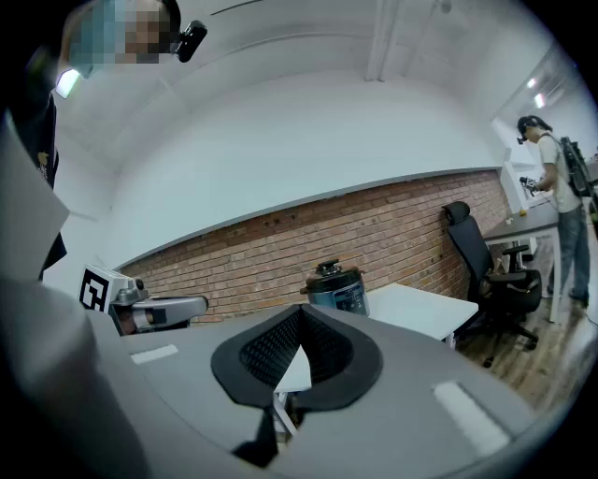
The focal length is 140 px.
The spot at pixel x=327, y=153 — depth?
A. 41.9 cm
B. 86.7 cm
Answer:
B.
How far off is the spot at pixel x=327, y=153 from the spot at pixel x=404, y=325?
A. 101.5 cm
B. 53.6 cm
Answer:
A.
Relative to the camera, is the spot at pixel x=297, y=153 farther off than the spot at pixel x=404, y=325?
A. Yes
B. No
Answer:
A.
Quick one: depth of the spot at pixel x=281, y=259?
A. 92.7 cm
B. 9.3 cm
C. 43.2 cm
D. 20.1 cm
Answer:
A.
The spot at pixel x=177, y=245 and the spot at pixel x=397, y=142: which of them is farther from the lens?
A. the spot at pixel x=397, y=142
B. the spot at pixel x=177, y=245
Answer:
B.
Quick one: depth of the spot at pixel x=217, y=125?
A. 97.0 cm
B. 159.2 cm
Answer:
A.
